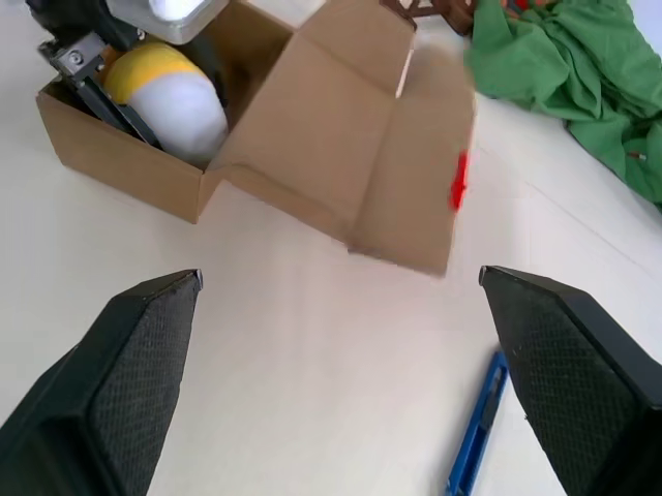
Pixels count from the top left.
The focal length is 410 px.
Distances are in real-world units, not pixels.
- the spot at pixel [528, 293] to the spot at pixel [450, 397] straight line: 20.7 cm.
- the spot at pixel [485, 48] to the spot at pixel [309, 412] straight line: 41.5 cm.
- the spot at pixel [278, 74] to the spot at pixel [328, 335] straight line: 16.3 cm.
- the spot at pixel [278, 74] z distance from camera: 24.6 cm.
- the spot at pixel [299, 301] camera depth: 25.7 cm.
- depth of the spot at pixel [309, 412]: 23.1 cm.
